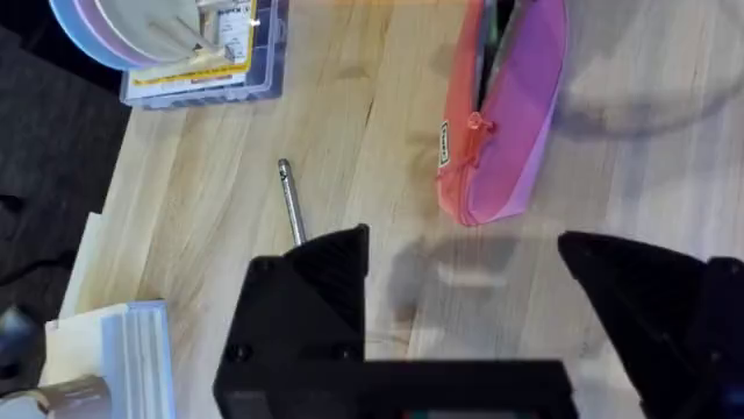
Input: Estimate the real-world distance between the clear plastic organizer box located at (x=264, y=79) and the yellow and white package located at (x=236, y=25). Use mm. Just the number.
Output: 75
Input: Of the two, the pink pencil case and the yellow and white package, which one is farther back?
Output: yellow and white package
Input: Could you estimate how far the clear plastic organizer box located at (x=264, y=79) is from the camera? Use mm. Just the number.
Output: 441
